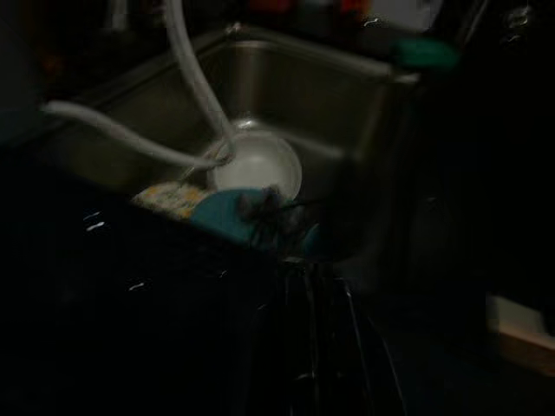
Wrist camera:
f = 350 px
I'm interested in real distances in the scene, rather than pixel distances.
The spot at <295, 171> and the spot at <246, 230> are 14.1 cm apart.
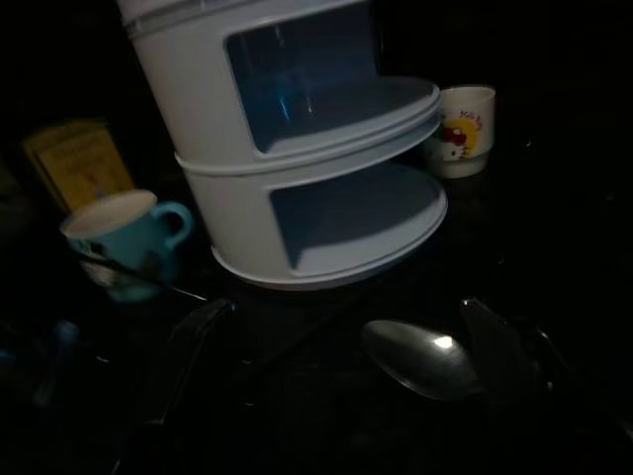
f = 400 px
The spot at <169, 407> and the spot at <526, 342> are 6.7 cm apart.
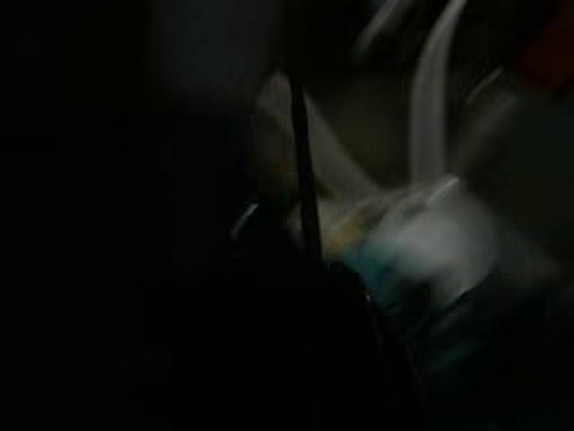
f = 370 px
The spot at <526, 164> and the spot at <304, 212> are 57.6 cm apart.
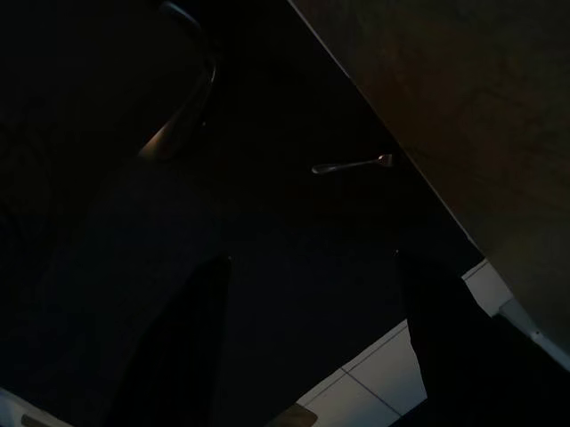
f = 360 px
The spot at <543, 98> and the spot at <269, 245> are 49.9 cm apart.
